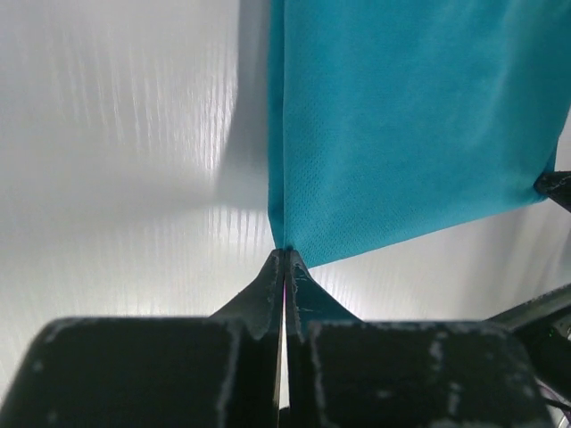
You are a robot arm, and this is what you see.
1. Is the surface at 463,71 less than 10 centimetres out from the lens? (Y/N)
N.
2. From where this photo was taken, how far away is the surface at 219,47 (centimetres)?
13.7 centimetres.
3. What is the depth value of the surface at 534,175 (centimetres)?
24.1 centimetres.
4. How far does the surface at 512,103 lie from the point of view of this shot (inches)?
8.4 inches.
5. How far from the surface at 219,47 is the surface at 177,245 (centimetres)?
8.8 centimetres.
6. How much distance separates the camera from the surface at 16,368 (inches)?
5.8 inches.
